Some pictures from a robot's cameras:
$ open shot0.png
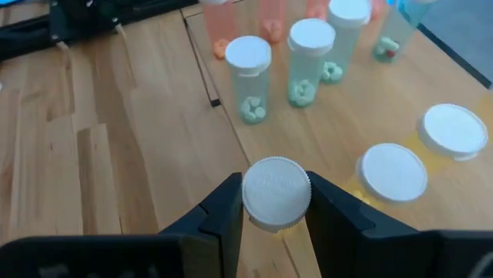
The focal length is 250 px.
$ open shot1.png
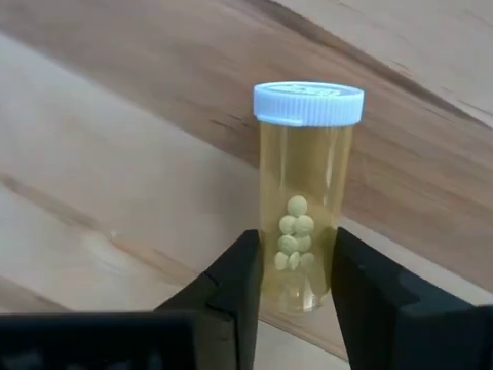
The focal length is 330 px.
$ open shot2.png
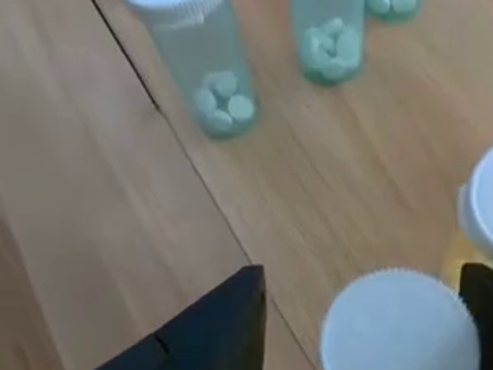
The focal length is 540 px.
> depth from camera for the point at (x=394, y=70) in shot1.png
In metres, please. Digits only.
0.089
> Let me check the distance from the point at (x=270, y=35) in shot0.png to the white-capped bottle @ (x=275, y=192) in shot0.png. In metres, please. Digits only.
0.177
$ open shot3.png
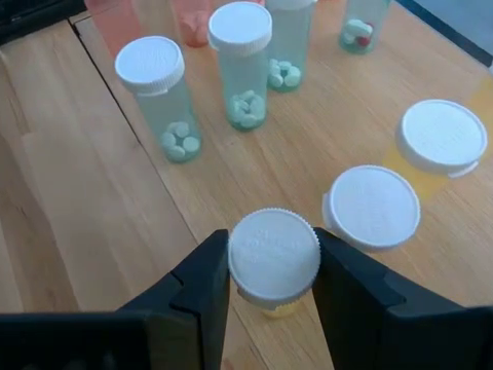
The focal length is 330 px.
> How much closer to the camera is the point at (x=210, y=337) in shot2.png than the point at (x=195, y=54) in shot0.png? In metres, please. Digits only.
0.352
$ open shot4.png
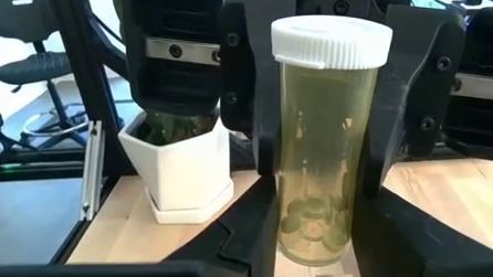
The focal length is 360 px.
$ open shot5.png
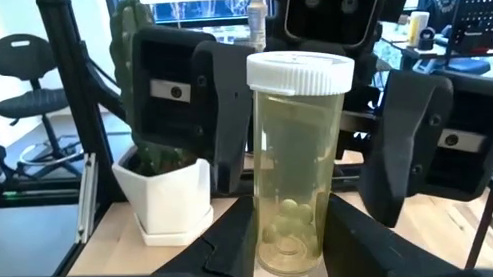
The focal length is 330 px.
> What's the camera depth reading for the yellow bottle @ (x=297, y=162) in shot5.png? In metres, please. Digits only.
0.088
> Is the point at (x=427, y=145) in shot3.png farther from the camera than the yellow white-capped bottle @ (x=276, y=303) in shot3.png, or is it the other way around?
point at (x=427, y=145) in shot3.png
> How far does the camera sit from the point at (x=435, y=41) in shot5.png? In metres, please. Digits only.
2.217
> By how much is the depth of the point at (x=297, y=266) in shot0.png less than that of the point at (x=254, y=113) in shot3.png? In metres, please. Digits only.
0.036
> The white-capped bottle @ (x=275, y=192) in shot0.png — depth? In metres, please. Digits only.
0.086
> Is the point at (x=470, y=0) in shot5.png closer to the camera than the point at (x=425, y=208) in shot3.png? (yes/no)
No.
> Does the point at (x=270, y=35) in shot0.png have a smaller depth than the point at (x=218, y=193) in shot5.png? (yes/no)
Yes.
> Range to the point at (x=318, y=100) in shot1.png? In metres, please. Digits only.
0.075
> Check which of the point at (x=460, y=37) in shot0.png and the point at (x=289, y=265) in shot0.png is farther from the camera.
point at (x=460, y=37) in shot0.png
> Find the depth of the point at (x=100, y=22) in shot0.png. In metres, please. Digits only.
0.461
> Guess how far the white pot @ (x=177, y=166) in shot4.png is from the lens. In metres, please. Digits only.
0.461
